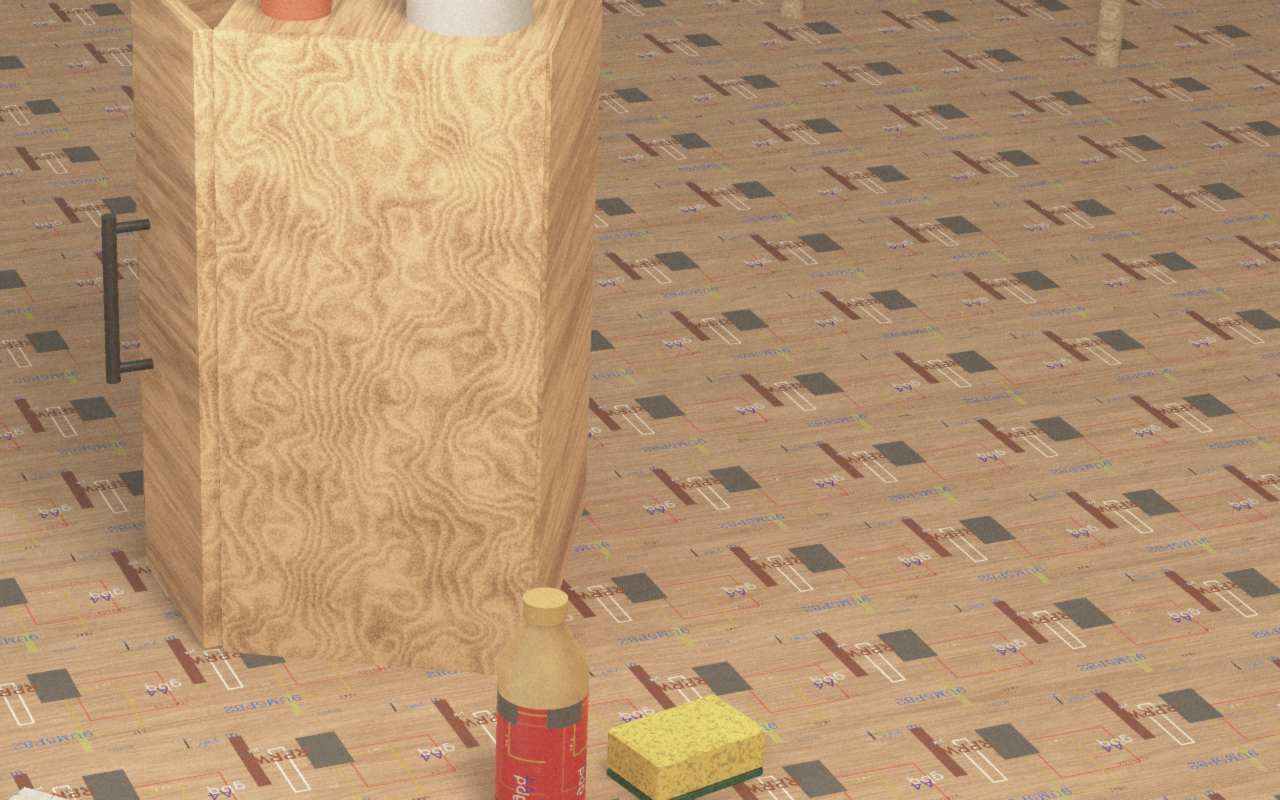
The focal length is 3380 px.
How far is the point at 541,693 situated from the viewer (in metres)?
2.23

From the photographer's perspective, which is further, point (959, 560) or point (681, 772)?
point (959, 560)

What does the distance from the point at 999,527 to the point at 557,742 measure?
0.61 meters

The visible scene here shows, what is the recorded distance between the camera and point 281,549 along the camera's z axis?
246.0 cm

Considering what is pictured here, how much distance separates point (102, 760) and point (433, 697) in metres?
0.25

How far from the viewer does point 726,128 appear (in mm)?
3601

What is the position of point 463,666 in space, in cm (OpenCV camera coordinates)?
(-13.0, 19.6, 248.3)

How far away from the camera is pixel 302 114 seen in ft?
7.62

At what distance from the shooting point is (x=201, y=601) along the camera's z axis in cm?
248.6

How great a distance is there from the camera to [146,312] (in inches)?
99.05

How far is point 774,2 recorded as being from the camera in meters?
4.02

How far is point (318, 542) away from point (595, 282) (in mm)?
789

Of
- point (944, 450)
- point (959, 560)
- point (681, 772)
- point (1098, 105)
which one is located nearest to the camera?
point (681, 772)

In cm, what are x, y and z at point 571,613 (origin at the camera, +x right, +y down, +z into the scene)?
(-5.2, 16.3, 257.6)

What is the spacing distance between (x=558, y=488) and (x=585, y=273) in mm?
181

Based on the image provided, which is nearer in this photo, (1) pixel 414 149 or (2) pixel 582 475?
(1) pixel 414 149

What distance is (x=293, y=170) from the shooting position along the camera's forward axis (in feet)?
7.68
